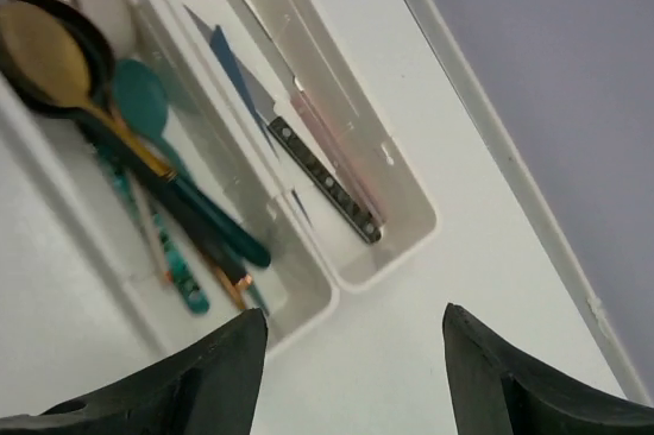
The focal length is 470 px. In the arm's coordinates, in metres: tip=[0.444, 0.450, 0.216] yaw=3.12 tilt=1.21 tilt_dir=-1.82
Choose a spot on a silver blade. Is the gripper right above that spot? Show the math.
Silver blade: at (262, 37)
Going straight down, the gripper lands at: (221, 353)
Gap right in the picture ~ 0.007 m
Gap up in the picture ~ 0.228 m
Picture right, in the arm's axes = (cos(yaw), sin(yaw)) = (cos(3.12), sin(3.12)) = (-1.000, 0.022)
Picture up, in the arm's axes = (-sin(yaw), cos(yaw)) = (-0.022, -1.000)
Move = gap right * picture right + gap up * picture up = 0.007 * (-1.000, 0.022) + 0.228 * (-0.022, -1.000) = (-0.012, -0.228) m
Goal = tip + move = (0.444, 0.450) + (-0.012, -0.228) = (0.432, 0.222) m
Length of the move = sqrt((-0.012)**2 + (-0.228)**2) = 0.228 m
Lined up (within 0.02 m)? 0.228 >= 0.02, so no
